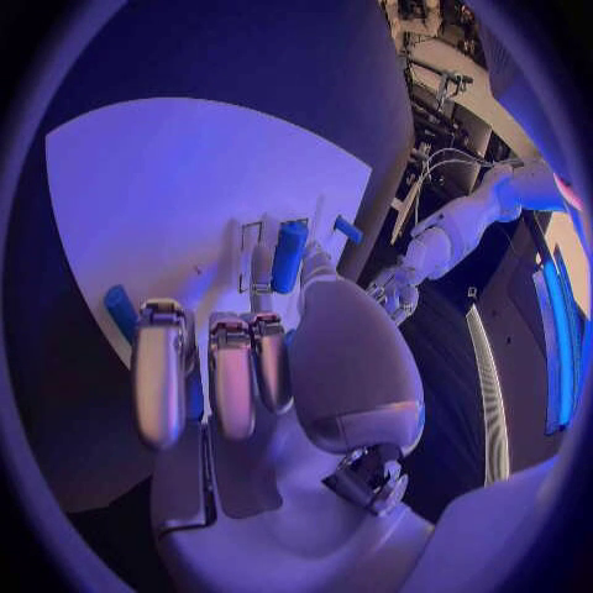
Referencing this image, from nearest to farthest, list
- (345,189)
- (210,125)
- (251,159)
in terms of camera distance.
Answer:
(210,125) → (251,159) → (345,189)

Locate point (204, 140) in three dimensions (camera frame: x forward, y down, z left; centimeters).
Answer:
(7.7, -7.6, 5.4)

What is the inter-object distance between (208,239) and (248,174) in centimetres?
5.0

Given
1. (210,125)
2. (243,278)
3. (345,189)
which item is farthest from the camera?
(345,189)

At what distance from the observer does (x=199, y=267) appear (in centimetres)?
11.9

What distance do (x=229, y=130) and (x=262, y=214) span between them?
2.64 inches

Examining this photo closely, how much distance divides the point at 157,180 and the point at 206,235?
0.160ft

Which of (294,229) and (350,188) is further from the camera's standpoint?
(350,188)

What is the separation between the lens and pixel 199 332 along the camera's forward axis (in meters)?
0.149

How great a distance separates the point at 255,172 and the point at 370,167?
10.07 inches

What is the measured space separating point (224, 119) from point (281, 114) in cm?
4.9

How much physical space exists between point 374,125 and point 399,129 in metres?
0.177

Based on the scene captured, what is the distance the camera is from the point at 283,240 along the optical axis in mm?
148

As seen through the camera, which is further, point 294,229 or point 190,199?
point 294,229

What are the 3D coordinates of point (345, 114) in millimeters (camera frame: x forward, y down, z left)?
(147, -172, -62)

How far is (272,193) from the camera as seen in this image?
0.140 m

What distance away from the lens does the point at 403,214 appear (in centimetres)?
123.4

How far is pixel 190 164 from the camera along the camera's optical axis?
7.9cm

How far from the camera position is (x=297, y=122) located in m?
0.116

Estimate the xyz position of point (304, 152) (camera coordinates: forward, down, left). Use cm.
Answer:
(14.0, -11.2, -1.2)

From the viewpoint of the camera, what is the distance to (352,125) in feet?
0.545

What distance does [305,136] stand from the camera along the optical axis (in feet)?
0.429
